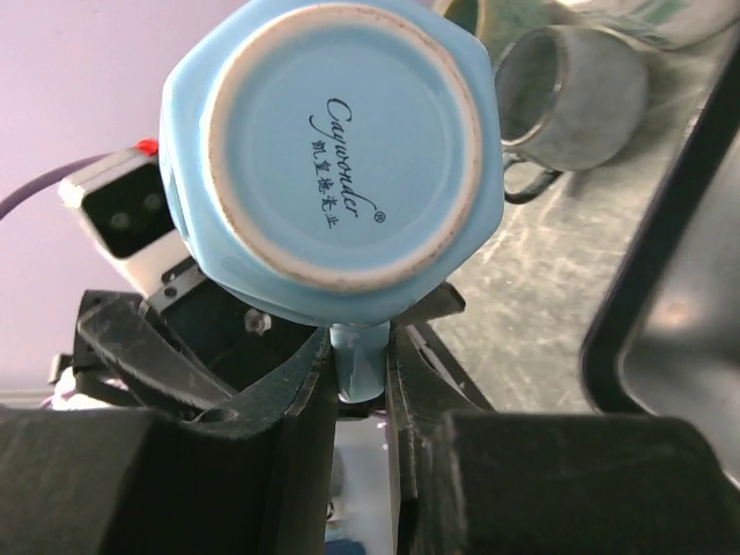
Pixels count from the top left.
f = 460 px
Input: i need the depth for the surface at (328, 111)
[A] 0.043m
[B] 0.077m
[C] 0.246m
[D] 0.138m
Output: B
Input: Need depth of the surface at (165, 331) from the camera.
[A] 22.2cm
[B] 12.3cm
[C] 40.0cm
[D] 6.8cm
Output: A
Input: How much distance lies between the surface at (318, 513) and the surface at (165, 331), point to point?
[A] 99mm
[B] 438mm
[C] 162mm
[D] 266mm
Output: C
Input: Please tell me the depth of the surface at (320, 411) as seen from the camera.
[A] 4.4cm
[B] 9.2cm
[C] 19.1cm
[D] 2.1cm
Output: B
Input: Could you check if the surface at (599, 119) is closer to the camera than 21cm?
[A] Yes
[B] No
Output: B
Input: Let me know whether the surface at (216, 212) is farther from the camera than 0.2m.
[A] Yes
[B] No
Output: B
